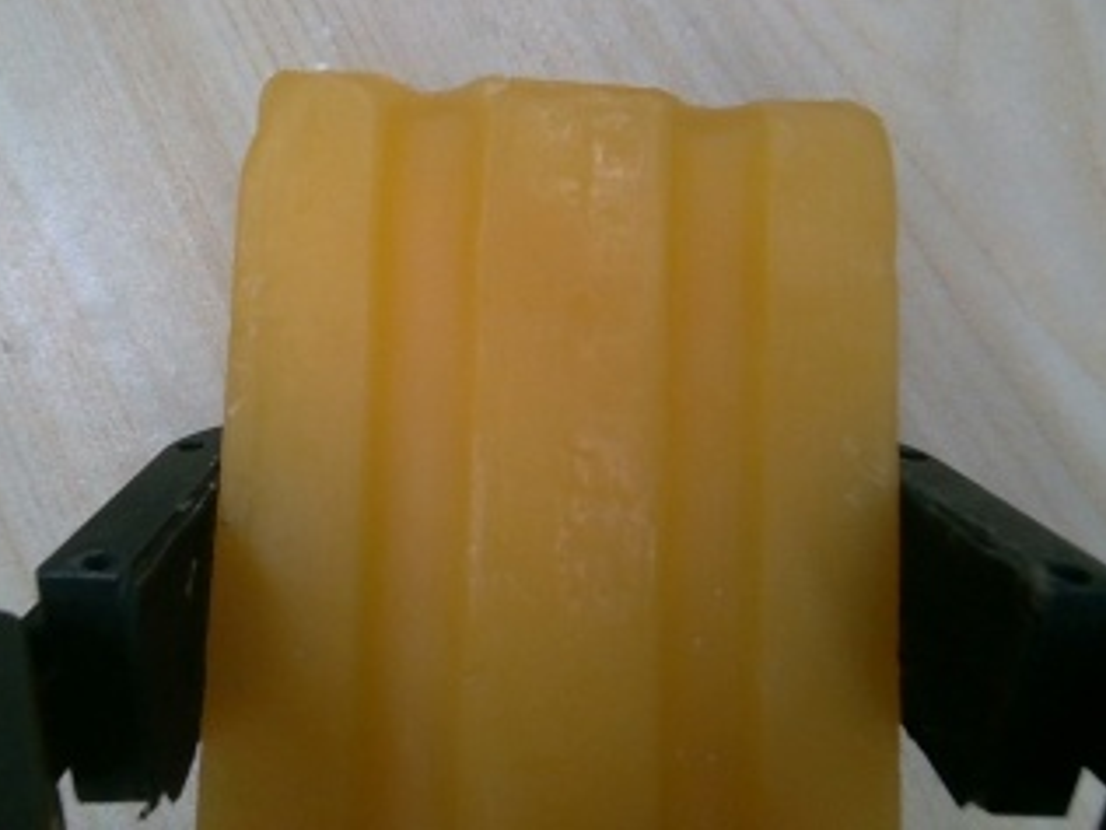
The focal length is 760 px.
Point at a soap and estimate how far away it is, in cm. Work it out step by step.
Pixel: (551, 621)
Opposite edges: (225, 451), (894, 451)
Span in the image = 894 − 225 = 669 px
True span ≈ 6.7 cm
Distance from the camera = focal length × true span / span in the image = 760 × 6.7 / 669 = 7.6 cm
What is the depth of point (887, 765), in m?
0.074
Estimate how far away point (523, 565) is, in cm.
7.2
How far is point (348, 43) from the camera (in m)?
0.112
